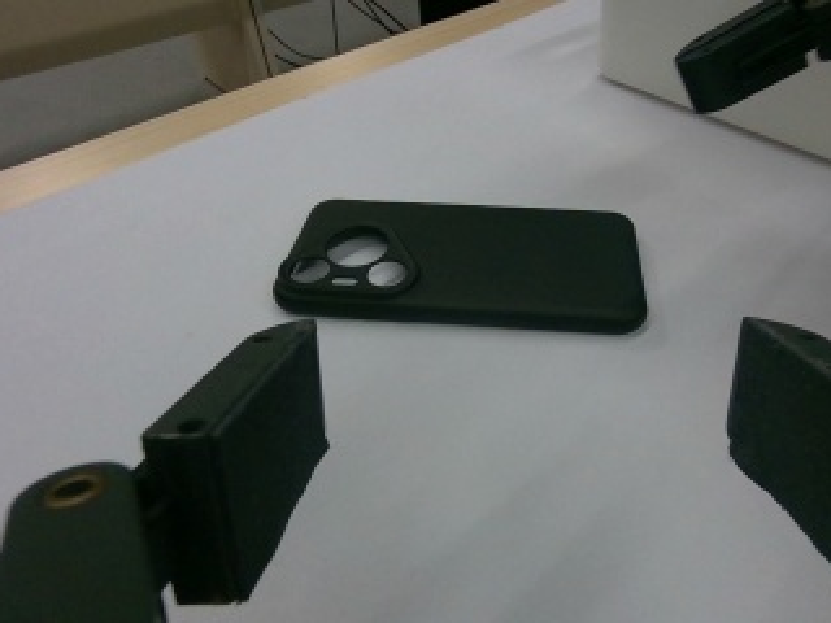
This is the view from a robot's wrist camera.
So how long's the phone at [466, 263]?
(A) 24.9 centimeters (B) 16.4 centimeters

(B)

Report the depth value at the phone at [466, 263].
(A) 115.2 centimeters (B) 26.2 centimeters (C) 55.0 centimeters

(B)

